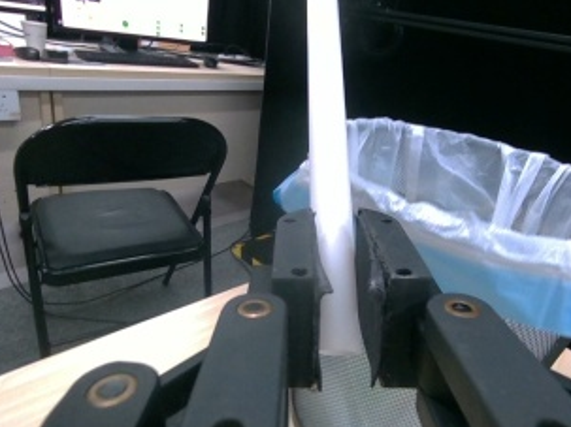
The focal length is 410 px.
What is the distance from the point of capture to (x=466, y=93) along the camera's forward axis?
50.28 inches

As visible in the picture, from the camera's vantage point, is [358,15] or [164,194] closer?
[164,194]

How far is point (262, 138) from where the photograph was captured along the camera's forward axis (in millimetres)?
1560

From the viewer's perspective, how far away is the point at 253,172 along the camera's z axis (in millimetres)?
2136

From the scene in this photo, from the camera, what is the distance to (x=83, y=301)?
1.403 meters

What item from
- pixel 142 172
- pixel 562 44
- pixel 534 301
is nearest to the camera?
pixel 534 301

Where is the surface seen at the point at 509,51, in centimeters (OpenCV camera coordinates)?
(64.9, -46.9, 116.2)

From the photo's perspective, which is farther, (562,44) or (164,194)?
(164,194)

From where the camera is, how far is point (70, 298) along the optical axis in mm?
1409

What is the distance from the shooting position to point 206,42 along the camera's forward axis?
1894 mm

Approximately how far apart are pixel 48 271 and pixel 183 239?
32.3 cm

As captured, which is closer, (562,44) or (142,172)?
(142,172)

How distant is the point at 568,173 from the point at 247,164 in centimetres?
180.8

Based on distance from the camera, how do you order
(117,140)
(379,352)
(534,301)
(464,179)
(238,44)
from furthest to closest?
(238,44)
(117,140)
(464,179)
(534,301)
(379,352)

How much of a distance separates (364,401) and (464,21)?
4.231ft

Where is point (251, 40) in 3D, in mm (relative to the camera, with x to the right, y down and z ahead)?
(-180, -925, 2185)

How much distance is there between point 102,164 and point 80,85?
62.4 cm

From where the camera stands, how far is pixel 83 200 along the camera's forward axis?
3.891 feet

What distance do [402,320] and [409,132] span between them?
34.4 cm

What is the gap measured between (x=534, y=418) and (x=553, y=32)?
4.430 ft

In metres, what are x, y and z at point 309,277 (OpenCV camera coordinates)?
(0.005, 0.012, 0.077)

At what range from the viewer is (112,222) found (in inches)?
43.75

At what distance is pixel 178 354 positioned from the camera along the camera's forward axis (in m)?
0.445
